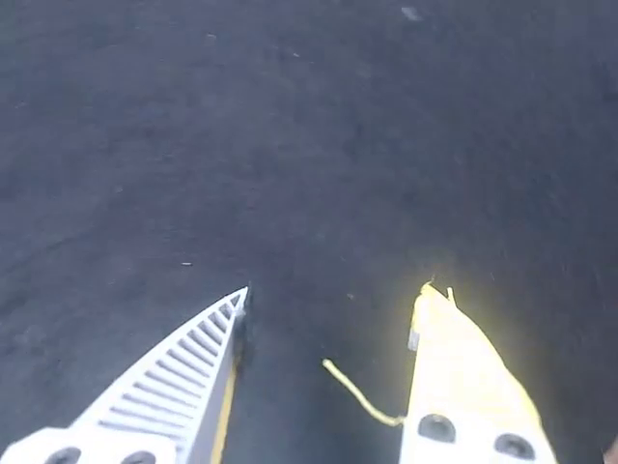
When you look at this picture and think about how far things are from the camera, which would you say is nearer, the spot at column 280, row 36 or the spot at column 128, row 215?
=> The spot at column 128, row 215
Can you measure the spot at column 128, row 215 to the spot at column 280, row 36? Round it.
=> 13 cm
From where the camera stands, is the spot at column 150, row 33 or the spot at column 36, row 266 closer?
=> The spot at column 36, row 266
